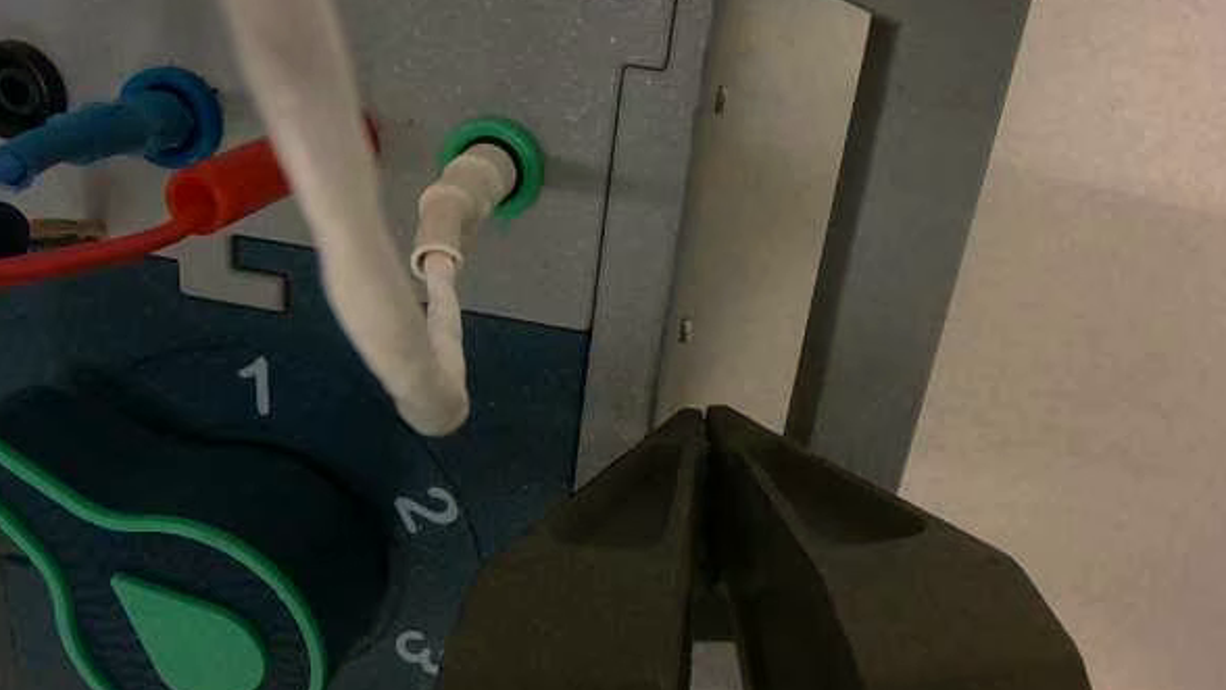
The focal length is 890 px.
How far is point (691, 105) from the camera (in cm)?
11.3
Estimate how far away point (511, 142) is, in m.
0.115
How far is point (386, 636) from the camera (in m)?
0.148
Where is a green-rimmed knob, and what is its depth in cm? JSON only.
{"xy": [203, 547], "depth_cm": 12.1}
